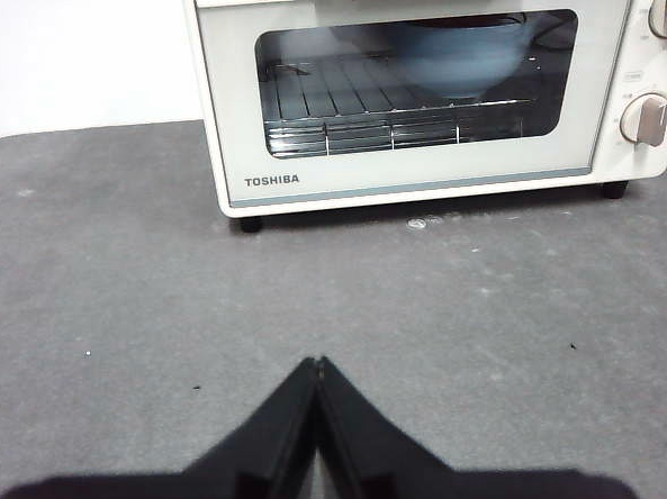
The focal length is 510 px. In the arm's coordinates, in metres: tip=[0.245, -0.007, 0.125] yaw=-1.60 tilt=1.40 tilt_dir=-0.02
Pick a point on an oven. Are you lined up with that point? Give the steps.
Oven: pixel (462, 128)
Spot straight below the gripper: below the image
Error right in the image ≈ 0.109 m
Error up in the image ≈ 0.296 m
Image right, in the arm's axes = (cos(yaw), sin(yaw)) = (cos(-1.60), sin(-1.60)) = (-0.029, -1.000)
Image up, in the arm's axes = (-sin(yaw), cos(yaw)) = (1.000, -0.029)
Move = error right × image right + error up × image up = 0.109 × (-0.029, -1.000) + 0.296 × (1.000, -0.029) = (0.293, -0.118) m
New position = tip + move = (0.245, -0.007) + (0.293, -0.118) = (0.538, -0.125) m
Distance to move = √(0.293² + (-0.118)²) = 0.316 m
Lined up (within 0.02 m)? 0.316 ≥ 0.02, so no
